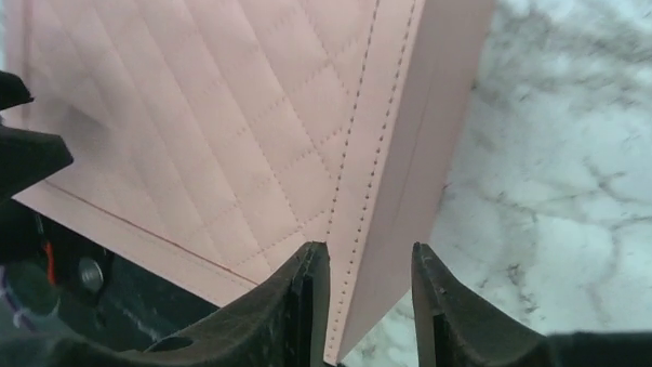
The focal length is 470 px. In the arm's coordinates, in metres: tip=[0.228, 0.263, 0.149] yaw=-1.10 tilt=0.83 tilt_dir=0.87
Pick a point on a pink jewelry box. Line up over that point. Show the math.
Pink jewelry box: at (243, 63)
Spot straight below the gripper: (469, 198)
Offset right in the picture: about -0.067 m
Offset up in the picture: about 0.067 m
Picture right, in the arm's axes = (cos(yaw), sin(yaw)) = (cos(-1.10), sin(-1.10)) = (0.454, -0.891)
Picture up, in the arm's axes = (-sin(yaw), cos(yaw)) = (0.891, 0.454)
Move = offset right * picture right + offset up * picture up = -0.067 * (0.454, -0.891) + 0.067 * (0.891, 0.454) = (0.029, 0.090) m
Goal = tip + move = (0.228, 0.263) + (0.029, 0.090) = (0.257, 0.353) m
Length of the move = sqrt(0.029^2 + 0.090^2) = 0.095 m
Already lined up (within 0.02 m)? 0.095 >= 0.02, so no
